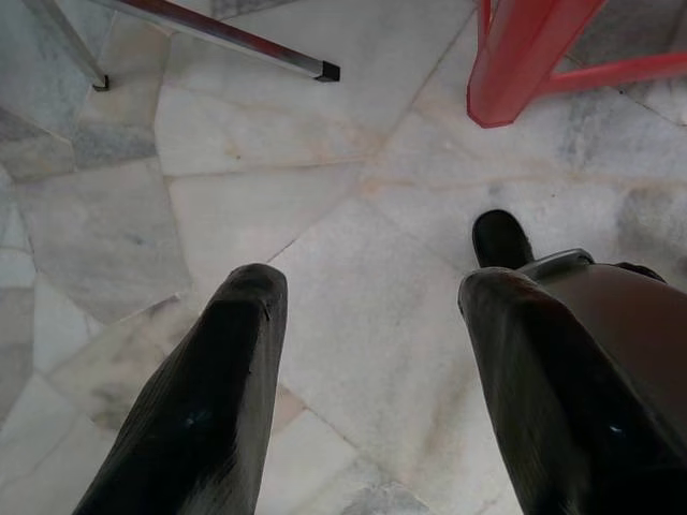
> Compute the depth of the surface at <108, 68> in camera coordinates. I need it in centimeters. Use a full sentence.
The surface at <108, 68> is at a depth of 74 centimeters.
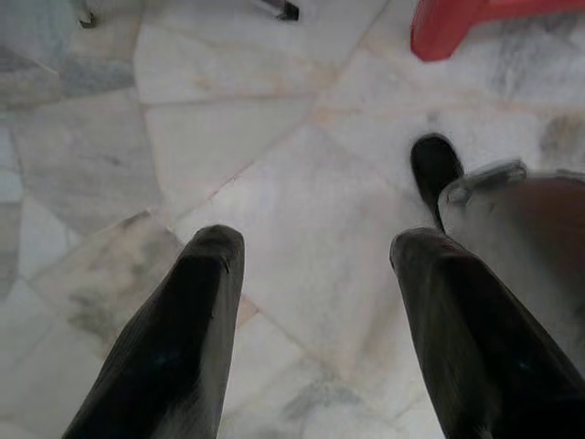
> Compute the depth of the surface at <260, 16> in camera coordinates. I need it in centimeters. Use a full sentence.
The surface at <260, 16> is at a depth of 65 centimeters.
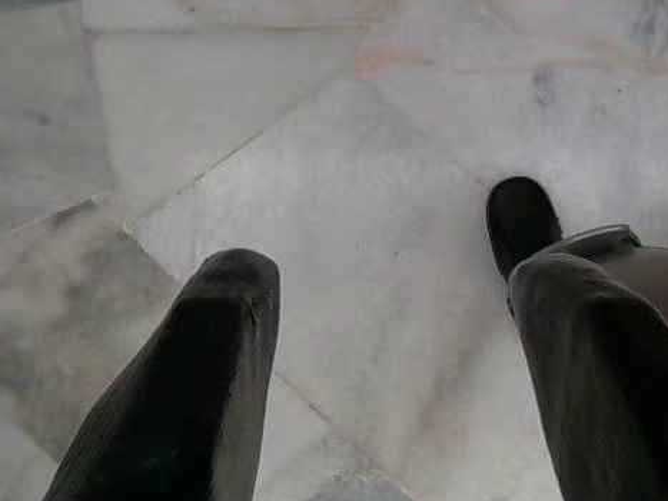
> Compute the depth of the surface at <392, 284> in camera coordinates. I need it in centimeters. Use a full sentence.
The surface at <392, 284> is at a depth of 66 centimeters.
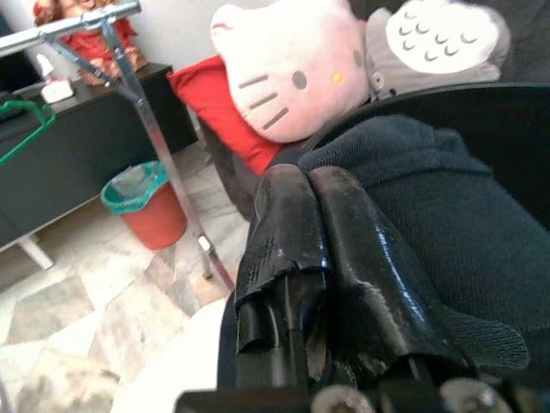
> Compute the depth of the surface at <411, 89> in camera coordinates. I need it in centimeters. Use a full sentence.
The surface at <411, 89> is at a depth of 80 centimeters.
